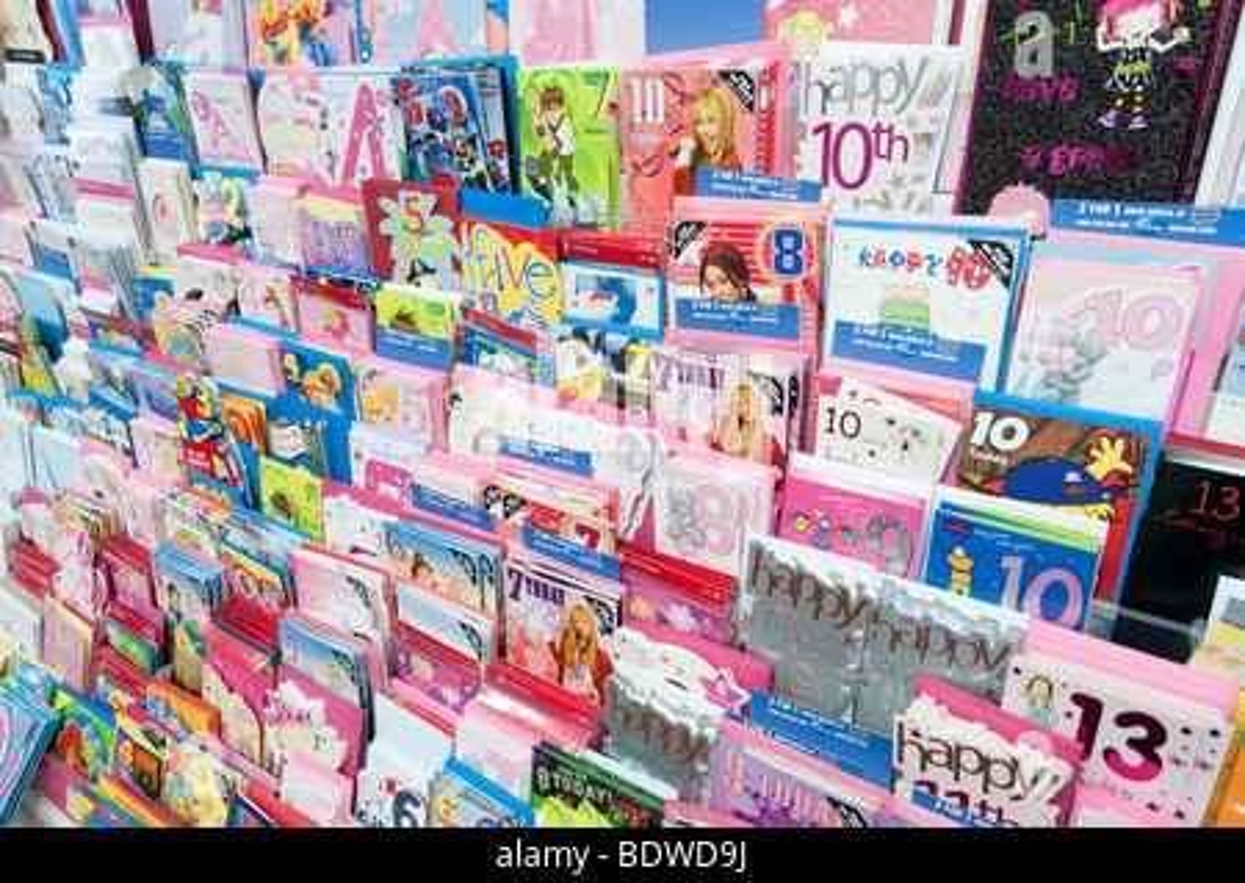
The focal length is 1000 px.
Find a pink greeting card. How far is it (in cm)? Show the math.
Position in the image: (1105, 336)
Endpoints: (1013, 341), (1196, 328)
Span in the image = sqrt((1196 - 1013)^2 + (341 - 328)^2) = 183 px
Real span ≈ 13.9 cm
Depth = focal length * real span / span in the image = 1000 * 13.9 / 183 = 76.0 cm
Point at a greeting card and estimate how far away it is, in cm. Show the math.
Position in the image: (1066, 466)
Endpoints: (972, 416), (1141, 507)
Span in the image = sqrt((1141 - 972)^2 + (507 - 416)^2) = 192 px
Real span ≈ 15.1 cm
Depth = focal length * real span / span in the image = 1000 * 15.1 / 192 = 78.6 cm
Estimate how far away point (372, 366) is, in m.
1.164
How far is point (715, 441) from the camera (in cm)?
95.9
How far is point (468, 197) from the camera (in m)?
1.054
